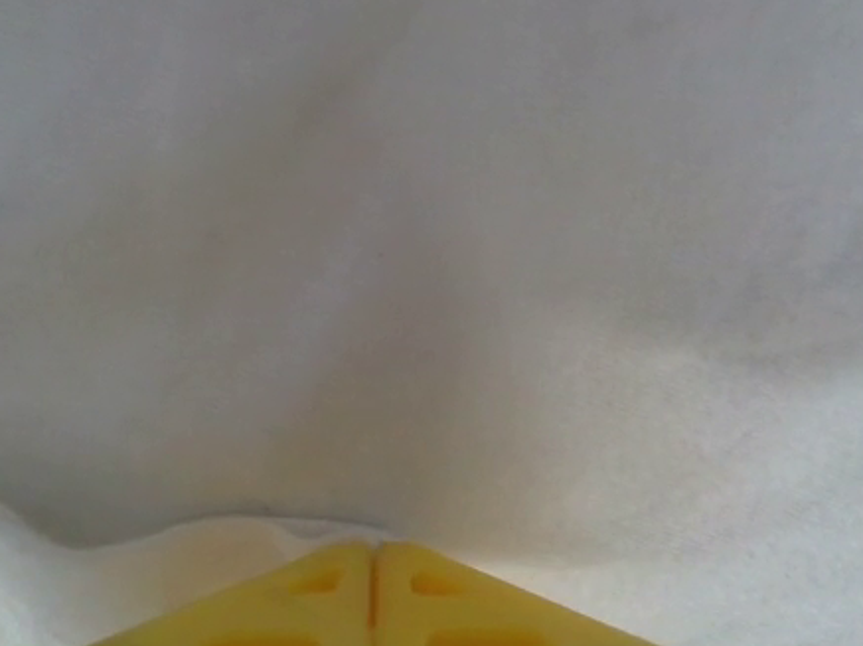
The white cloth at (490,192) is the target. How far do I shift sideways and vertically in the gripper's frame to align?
Right 1.2 cm, then up 4.8 cm.
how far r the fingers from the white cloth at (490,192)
Approximately 4.9 cm.
